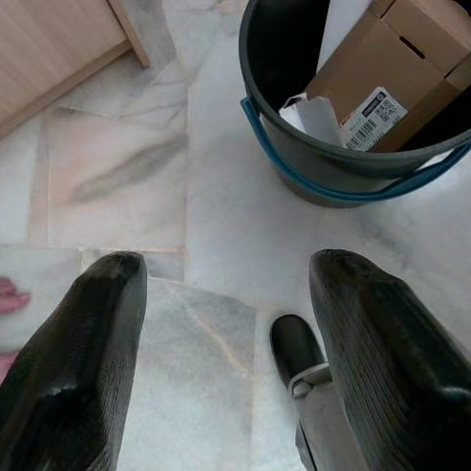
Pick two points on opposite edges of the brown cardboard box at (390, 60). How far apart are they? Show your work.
Physical size ≈ 15.3 cm
Edges: (355, 26), (440, 110)
Size in pixels = √((440 - 355)² + (110 - 26)²) = 120 px
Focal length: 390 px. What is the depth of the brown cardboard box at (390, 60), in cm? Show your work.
Distance from the camera = focal length × physical size / size in pixels = 390 × 15.3 / 120 = 49.7 cm
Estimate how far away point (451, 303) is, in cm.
58.7
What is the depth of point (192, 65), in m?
0.778
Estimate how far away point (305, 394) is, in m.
0.314
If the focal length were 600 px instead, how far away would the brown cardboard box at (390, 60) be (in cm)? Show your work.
Distance from the camera = focal length × physical size / size in pixels = 600 × 15.3 / 120 = 76.5 cm
